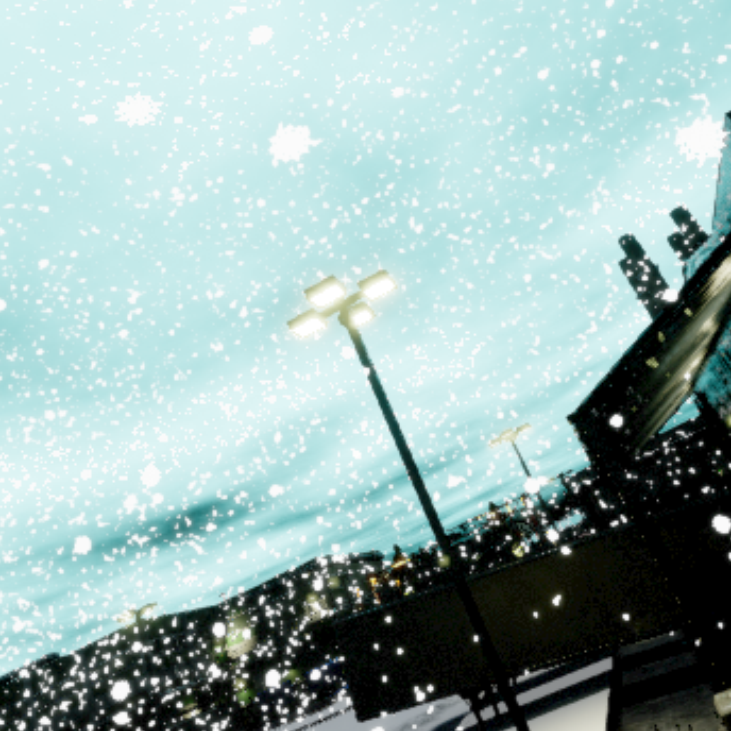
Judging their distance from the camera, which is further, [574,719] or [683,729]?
[574,719]

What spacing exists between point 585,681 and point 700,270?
14254mm

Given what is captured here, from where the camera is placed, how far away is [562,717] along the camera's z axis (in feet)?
58.6

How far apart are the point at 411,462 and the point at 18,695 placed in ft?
292

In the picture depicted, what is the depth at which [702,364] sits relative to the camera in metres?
25.6

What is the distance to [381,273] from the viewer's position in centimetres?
1428

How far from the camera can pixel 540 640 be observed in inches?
768

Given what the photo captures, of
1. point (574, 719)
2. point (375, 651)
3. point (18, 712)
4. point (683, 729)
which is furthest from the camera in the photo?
point (18, 712)

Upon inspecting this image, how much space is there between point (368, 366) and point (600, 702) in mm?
10604

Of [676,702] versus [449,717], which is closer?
[676,702]

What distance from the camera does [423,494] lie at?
523 inches

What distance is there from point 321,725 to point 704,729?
39651 mm

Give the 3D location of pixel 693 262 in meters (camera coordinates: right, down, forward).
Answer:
(11.07, -3.57, 22.61)

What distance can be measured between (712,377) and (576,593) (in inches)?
560

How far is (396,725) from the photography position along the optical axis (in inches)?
1271

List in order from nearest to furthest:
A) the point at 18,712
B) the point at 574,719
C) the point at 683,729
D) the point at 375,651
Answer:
the point at 683,729 < the point at 574,719 < the point at 375,651 < the point at 18,712

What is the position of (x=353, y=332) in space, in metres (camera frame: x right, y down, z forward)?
(-0.24, -0.77, 14.50)

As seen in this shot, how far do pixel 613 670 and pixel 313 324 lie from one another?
14751 mm

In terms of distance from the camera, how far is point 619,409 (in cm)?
1540

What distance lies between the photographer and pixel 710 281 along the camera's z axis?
1279 centimetres

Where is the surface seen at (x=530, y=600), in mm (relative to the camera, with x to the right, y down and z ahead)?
(4653, 6485, 19805)

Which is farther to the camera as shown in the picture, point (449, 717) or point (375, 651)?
point (449, 717)

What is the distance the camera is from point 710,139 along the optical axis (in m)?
2.67
